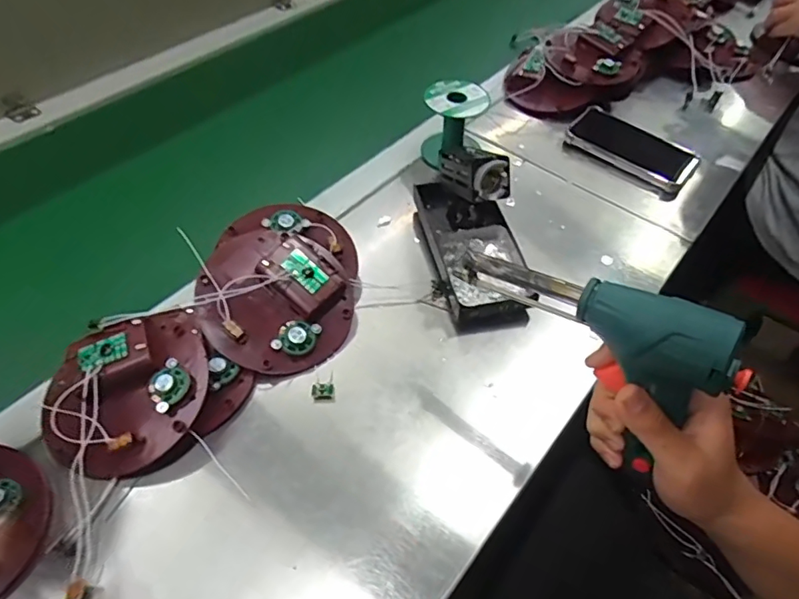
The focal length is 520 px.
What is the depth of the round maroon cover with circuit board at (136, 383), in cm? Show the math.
Edge pixels: (125, 320), (125, 478)
Physical size: about 11.4 cm
Size in the image = 478 - 320 = 158 px
Depth = focal length * physical size / size in the image = 520 * 11.4 / 158 = 37.5 cm
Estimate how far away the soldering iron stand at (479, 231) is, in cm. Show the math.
Edge pixels: (434, 135), (492, 326)
Physical size: about 17.8 cm
Size in the image = sqrt((492 - 434)^2 + (326 - 135)^2) = 200 px
Depth = focal length * physical size / size in the image = 520 * 17.8 / 200 = 46.3 cm
